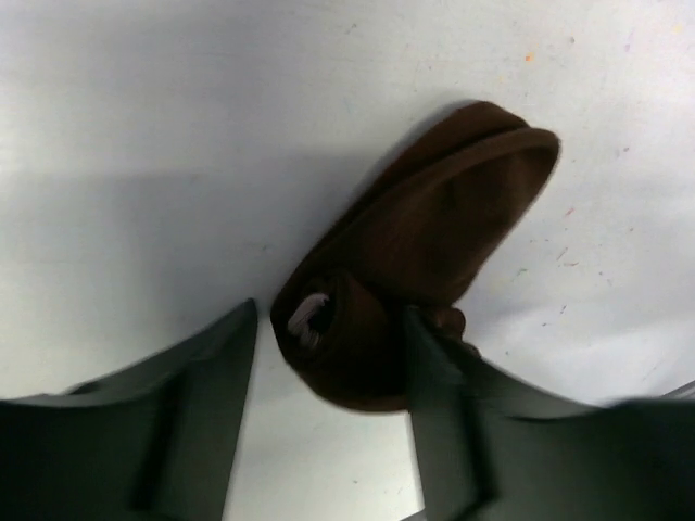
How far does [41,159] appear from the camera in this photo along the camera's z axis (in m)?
0.101

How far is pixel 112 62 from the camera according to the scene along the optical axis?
0.098 metres

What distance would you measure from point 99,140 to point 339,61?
68 millimetres

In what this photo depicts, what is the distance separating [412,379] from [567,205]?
0.141 meters

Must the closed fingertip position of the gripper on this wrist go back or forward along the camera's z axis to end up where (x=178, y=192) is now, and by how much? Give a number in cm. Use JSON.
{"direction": "back", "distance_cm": 2.9}

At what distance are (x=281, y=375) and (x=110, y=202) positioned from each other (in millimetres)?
97

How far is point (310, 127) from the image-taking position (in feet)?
0.423

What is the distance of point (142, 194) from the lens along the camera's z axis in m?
0.116

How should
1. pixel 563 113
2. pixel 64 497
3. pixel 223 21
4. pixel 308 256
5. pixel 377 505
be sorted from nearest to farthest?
pixel 64 497, pixel 223 21, pixel 308 256, pixel 563 113, pixel 377 505

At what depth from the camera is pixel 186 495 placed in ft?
0.282

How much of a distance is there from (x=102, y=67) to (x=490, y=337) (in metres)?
0.219

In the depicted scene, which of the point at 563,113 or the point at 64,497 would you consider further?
the point at 563,113

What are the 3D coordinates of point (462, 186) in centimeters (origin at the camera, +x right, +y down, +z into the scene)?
(4.2, -2.8, 15.4)

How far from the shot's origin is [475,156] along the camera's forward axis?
0.470 ft

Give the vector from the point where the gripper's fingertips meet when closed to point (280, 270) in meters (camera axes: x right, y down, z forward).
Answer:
(-0.017, -0.015, 0.001)

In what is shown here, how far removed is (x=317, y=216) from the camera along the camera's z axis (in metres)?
0.146

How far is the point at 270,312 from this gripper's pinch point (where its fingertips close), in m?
0.022

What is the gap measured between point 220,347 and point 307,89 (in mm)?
76

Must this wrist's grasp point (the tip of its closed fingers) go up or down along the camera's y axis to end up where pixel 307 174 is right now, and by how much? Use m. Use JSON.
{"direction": "up", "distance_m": 0.046}

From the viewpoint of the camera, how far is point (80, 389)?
74 mm

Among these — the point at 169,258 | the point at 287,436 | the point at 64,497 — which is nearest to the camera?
the point at 64,497

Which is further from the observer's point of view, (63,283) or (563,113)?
(563,113)

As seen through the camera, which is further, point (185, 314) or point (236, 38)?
point (185, 314)

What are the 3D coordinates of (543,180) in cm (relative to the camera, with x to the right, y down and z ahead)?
(7.8, -3.2, 16.6)

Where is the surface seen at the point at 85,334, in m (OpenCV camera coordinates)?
(-0.079, 0.022, 0.128)

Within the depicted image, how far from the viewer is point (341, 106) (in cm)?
13.0

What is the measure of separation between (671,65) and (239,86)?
0.203 meters
